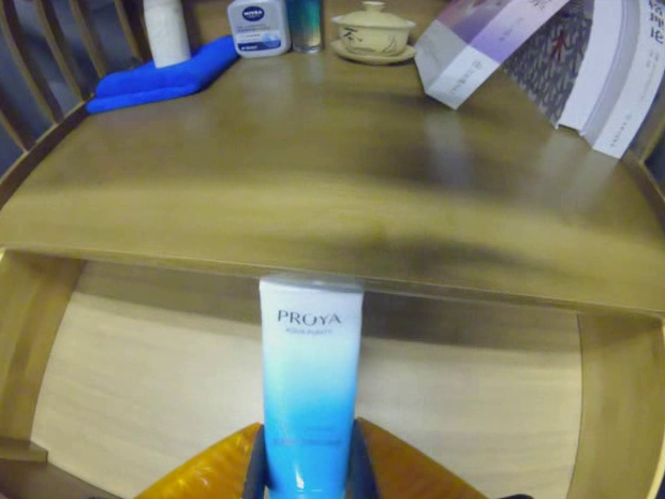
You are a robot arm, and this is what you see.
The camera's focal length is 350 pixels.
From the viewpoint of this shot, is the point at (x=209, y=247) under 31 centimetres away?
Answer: Yes.
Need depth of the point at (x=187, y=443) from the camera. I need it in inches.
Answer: 7.9 inches.
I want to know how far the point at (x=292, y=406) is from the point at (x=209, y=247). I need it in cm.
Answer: 9.1 centimetres.
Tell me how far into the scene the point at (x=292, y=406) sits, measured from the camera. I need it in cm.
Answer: 11.4 centimetres.
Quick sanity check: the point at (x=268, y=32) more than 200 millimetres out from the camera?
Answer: Yes.
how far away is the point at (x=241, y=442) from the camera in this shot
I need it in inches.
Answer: 4.4 inches.
